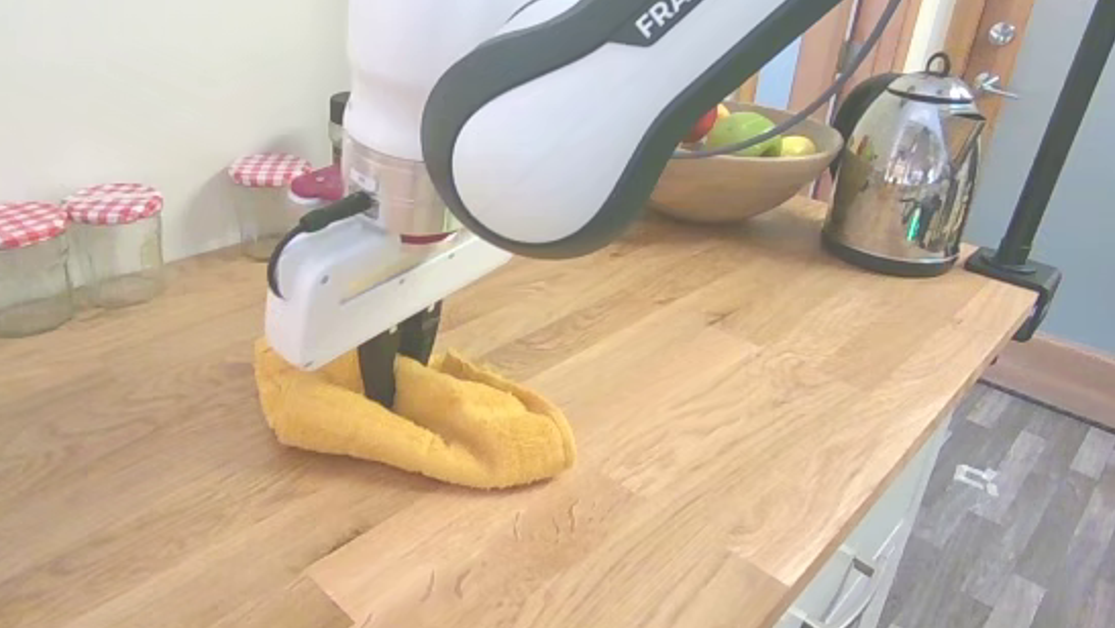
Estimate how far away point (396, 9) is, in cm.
38.5
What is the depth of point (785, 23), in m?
0.279
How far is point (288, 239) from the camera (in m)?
0.420
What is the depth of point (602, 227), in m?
0.325
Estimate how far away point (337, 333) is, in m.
0.463
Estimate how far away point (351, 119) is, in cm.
44.1
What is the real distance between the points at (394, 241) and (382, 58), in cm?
11.1
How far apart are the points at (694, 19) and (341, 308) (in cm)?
25.8
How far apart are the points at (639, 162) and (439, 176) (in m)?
0.085
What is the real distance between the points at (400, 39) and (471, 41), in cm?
3.5
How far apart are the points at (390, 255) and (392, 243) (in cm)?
0.9
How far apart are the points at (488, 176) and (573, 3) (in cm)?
11.1
